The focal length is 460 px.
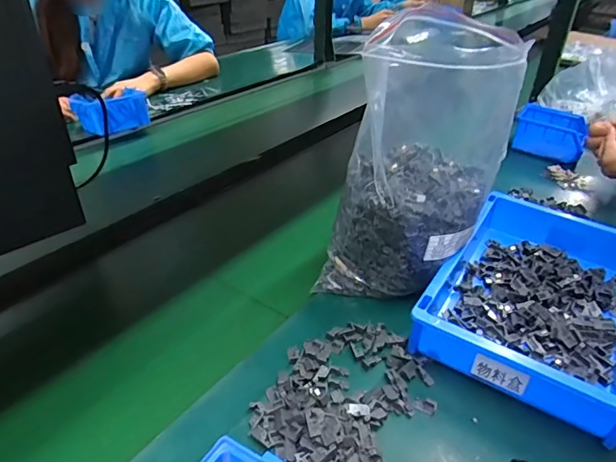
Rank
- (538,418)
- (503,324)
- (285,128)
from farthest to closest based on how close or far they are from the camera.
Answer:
(285,128) > (503,324) > (538,418)

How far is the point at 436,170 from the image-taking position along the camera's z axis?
53.6 cm

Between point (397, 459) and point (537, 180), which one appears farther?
point (537, 180)

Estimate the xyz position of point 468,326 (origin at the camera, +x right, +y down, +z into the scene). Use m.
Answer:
(0.177, 0.106, 0.496)

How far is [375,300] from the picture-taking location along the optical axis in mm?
558

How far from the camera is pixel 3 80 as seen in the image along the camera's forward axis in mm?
505

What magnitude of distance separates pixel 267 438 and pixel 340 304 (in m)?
0.20

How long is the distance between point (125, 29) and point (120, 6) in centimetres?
6.0

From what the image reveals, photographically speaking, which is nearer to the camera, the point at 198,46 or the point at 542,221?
the point at 542,221

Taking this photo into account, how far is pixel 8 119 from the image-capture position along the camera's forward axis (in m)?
0.52

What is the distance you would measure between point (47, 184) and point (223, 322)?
0.27m

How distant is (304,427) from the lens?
1.278 feet

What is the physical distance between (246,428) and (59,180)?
39.7cm

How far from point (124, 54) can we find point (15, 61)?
3.050 ft

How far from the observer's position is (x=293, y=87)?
1.50 meters

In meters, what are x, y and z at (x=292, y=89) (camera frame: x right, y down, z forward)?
(-0.048, -0.454, 1.495)

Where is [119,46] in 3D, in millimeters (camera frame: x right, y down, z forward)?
(-533, -523, 1339)

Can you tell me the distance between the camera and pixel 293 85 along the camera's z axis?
1506mm

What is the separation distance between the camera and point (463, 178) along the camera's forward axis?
1.745ft

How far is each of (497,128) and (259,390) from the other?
37.0cm

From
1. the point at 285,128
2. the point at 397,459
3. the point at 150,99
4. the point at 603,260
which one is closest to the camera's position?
the point at 397,459

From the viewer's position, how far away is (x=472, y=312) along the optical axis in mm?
517

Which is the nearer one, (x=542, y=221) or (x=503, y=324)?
(x=503, y=324)
